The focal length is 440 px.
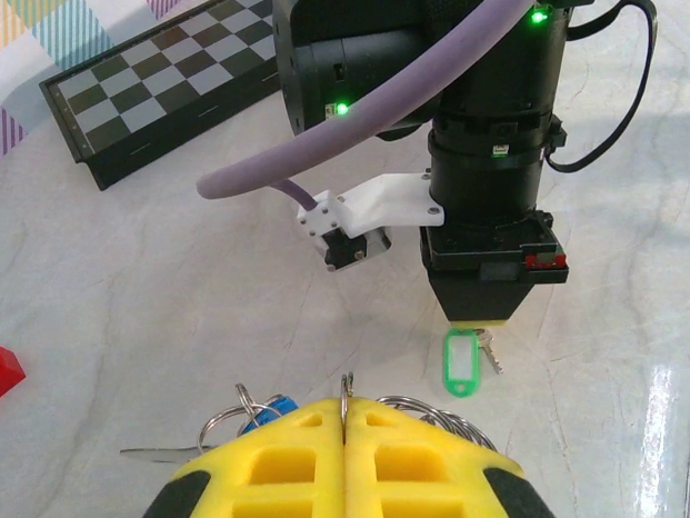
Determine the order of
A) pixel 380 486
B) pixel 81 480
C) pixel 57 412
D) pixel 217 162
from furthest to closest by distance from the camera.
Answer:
pixel 217 162
pixel 57 412
pixel 81 480
pixel 380 486

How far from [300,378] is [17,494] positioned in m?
0.207

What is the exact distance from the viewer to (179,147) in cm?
47.0

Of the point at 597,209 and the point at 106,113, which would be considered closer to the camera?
the point at 597,209

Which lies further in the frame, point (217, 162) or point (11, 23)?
point (11, 23)

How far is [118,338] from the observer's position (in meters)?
0.349

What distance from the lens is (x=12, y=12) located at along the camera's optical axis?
1.622ft

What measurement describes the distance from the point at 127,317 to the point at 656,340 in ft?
1.288

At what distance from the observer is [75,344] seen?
35.2cm

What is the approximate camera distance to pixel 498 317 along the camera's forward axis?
26.4 centimetres

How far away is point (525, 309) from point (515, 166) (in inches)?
5.65

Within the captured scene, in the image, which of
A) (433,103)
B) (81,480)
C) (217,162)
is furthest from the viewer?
(217,162)

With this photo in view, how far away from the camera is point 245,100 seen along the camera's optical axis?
478 mm

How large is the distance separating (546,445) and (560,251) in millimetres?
128

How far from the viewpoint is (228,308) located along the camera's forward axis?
1.145 feet

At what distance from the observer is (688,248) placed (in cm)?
31.8

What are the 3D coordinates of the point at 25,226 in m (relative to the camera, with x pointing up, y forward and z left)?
(0.034, 0.438, 0.327)

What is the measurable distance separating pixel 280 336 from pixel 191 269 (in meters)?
0.108

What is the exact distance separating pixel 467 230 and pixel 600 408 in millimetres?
150

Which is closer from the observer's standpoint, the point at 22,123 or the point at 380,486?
the point at 380,486

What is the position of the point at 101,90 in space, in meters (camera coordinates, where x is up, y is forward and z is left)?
(0.188, 0.481, 0.272)

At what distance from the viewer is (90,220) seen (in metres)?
0.429

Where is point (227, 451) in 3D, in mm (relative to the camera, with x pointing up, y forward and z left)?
(-31, 69, 19)
